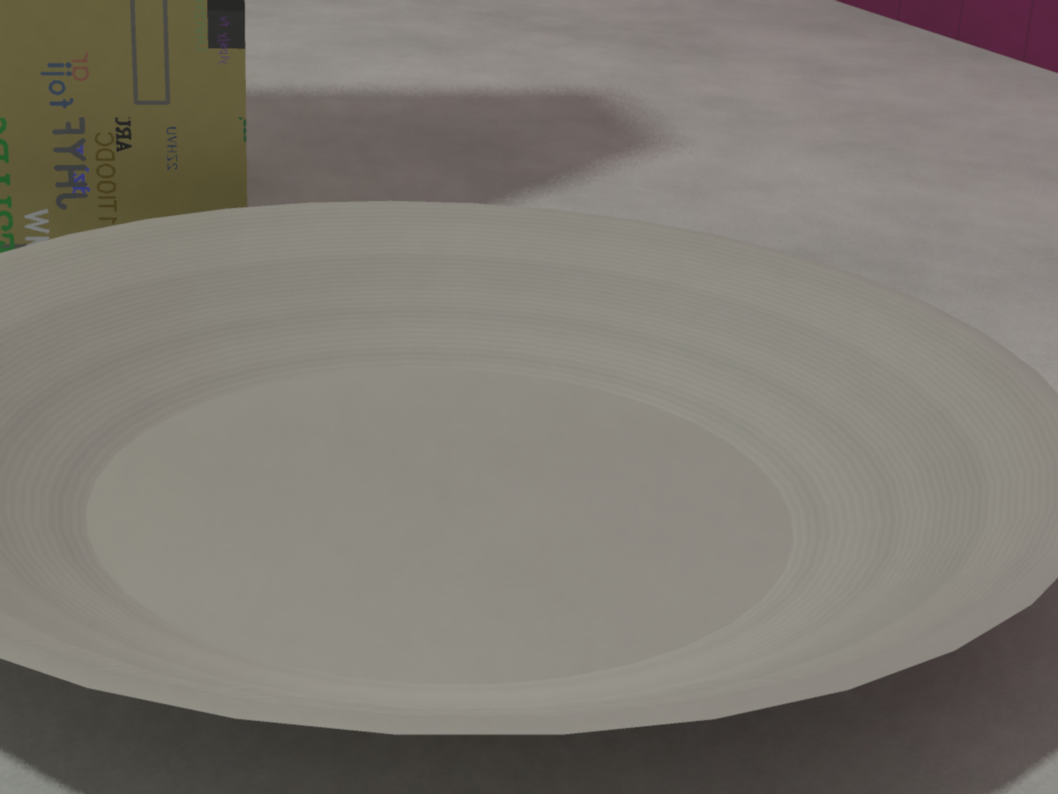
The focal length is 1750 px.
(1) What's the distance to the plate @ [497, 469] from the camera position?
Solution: Estimated at 11.0 inches.
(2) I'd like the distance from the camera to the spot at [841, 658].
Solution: I'd say 7.9 inches.
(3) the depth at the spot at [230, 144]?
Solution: Approximately 13.9 inches.
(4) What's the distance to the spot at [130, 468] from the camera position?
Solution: The depth is 10.8 inches.
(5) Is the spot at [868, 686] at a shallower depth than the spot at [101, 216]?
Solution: yes
